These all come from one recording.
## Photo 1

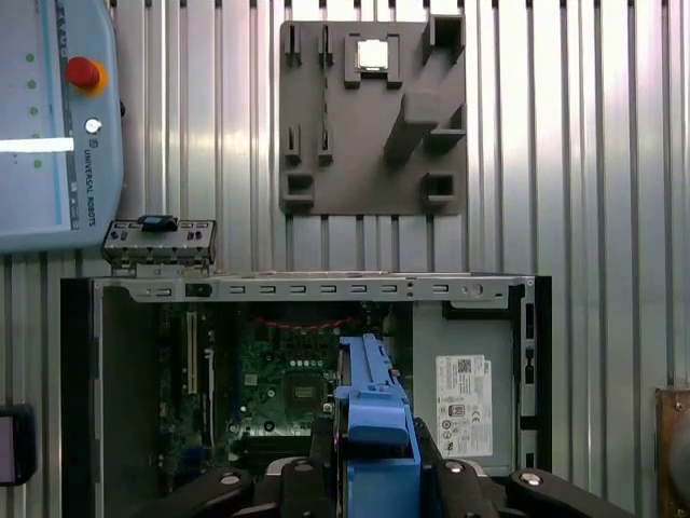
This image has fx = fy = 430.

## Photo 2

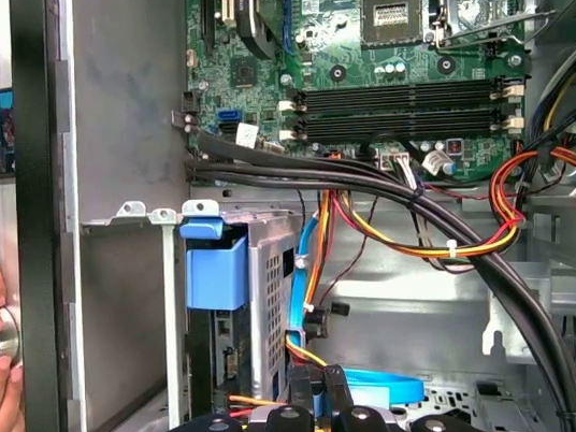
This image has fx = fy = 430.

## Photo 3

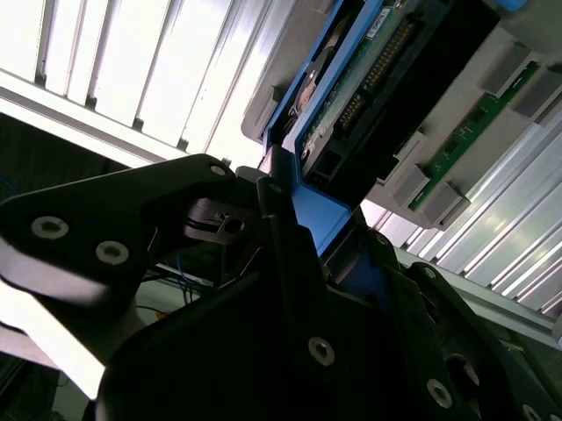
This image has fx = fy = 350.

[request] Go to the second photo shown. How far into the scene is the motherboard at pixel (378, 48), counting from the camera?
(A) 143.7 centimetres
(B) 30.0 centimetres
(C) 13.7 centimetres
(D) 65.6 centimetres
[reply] (B)
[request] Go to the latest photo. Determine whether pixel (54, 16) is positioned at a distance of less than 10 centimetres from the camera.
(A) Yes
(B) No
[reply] (B)
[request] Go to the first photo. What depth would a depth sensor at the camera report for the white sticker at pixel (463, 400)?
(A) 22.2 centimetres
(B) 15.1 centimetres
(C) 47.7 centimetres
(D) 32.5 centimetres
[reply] (D)
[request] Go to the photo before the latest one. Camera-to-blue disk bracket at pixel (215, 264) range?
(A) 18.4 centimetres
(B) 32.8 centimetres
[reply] (A)
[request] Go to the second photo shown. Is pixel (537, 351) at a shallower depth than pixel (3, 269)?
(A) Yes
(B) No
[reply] (A)
